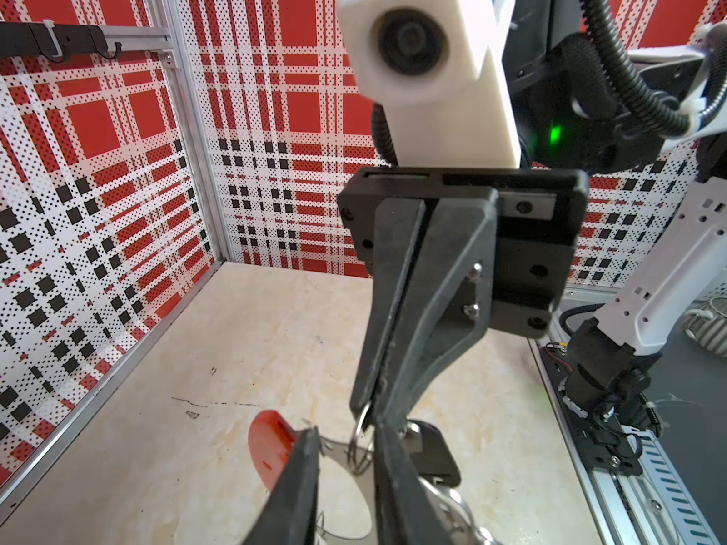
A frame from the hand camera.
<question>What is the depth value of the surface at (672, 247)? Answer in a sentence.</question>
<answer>Along the camera's viewing axis, the surface at (672, 247) is 35.7 cm out.</answer>
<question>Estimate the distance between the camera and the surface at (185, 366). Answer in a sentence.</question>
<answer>The camera sees the surface at (185, 366) at a depth of 52.7 cm.</answer>
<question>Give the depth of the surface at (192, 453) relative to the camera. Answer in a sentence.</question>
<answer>In camera coordinates, the surface at (192, 453) has a depth of 41.8 cm.</answer>
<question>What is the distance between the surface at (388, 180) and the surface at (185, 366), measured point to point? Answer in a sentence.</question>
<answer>The distance of the surface at (388, 180) from the surface at (185, 366) is about 54.2 cm.</answer>
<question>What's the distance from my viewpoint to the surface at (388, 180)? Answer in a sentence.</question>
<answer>In camera coordinates, the surface at (388, 180) has a depth of 14.2 cm.</answer>
